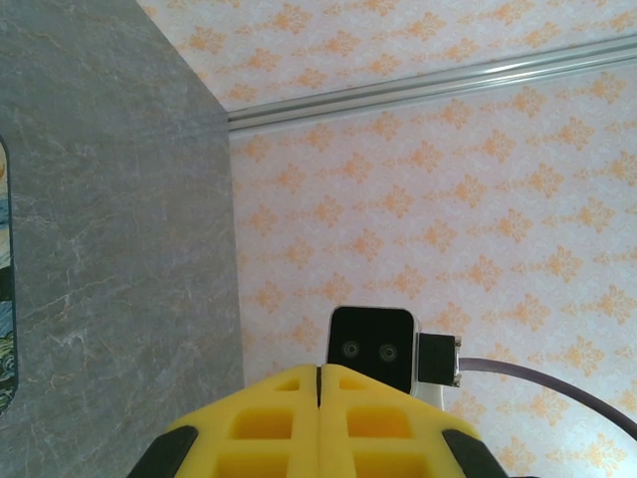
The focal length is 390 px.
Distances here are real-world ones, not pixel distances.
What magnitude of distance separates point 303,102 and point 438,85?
0.795ft

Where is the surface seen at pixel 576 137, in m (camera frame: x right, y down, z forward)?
(0.438, -0.170, 0.646)

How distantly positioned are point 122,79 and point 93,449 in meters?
0.344

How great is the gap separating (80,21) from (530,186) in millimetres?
656

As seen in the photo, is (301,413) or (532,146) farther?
(532,146)

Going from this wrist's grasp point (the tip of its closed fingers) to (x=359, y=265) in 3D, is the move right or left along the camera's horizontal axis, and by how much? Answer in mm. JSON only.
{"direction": "right", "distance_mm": 79}

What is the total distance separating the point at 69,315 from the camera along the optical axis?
29.5 centimetres

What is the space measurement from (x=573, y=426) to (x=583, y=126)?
1.571 ft

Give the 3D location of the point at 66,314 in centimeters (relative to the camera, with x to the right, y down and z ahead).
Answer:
(-18.6, 5.6, 29.2)

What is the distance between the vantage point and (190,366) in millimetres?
462

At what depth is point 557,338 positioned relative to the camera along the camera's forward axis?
0.610 m

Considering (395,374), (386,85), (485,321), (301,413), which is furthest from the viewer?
(386,85)

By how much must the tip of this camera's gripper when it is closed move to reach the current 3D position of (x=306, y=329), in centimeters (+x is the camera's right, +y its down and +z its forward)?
(-1.4, 12.1, 58.9)

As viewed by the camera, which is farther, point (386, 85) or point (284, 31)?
point (386, 85)

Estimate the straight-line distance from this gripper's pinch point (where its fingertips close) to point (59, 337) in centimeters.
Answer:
26.8

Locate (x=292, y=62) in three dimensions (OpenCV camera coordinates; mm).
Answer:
(-34, -282, 618)

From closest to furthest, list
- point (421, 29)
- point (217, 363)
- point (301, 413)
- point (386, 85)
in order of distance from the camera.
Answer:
point (301, 413), point (217, 363), point (421, 29), point (386, 85)

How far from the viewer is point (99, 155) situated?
0.351 meters

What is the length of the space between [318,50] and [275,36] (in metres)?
0.073

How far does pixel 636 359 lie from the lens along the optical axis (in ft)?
1.928

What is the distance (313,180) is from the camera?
0.723 meters

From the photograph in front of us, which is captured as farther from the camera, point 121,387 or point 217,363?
point 217,363

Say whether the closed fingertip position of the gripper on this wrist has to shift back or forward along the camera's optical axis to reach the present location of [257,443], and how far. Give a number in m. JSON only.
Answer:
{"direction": "back", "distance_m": 0.034}

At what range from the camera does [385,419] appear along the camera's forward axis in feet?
0.233

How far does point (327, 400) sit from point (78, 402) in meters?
0.299

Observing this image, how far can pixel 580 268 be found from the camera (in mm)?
617

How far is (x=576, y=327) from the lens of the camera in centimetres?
60.7
